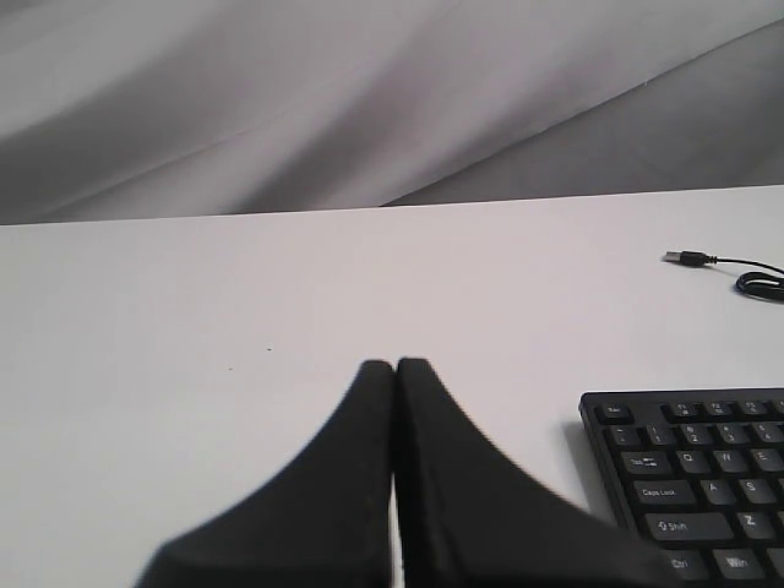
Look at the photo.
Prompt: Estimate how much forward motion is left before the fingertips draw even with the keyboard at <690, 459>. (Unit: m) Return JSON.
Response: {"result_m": 0.164}

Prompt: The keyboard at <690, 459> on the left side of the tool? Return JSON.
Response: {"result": false}

